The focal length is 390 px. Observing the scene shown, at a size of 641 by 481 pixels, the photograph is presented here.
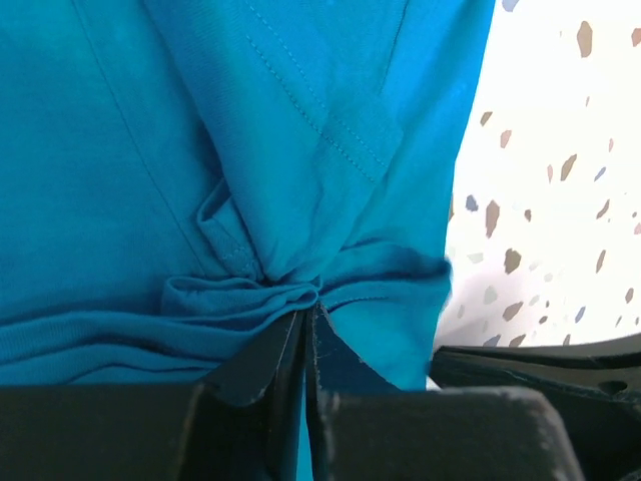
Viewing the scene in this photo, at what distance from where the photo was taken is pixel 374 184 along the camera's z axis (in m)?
0.147

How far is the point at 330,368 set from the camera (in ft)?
0.274

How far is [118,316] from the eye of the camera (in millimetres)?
110

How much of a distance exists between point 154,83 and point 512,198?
0.616 ft

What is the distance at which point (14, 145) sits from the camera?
92 mm

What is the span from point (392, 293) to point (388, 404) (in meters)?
0.138

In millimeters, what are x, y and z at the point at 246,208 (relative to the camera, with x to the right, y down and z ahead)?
(-24, -11, 118)

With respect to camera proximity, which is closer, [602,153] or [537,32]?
[537,32]

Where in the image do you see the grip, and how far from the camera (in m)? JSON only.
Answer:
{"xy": [305, 321], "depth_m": 0.120}

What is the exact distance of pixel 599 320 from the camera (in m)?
0.342

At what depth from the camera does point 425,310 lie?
183 mm

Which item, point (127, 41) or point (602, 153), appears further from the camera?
point (602, 153)

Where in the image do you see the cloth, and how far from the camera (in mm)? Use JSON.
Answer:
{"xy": [151, 150], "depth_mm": 108}

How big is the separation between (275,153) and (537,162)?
6.68 inches

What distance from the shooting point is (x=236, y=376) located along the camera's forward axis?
0.257 feet

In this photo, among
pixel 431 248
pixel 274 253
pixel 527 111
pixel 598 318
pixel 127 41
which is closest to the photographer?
pixel 127 41

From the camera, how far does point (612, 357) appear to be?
16.7 cm

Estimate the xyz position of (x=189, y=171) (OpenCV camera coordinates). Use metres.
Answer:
(-0.040, -0.021, 0.115)
